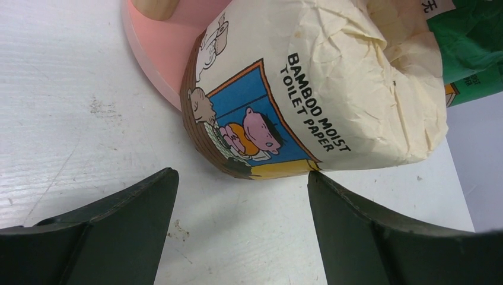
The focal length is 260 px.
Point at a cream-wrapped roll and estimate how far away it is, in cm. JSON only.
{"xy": [313, 91], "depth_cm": 9.1}
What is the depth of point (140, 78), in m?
0.188
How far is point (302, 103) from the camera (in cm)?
9.5
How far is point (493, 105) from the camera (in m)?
0.488
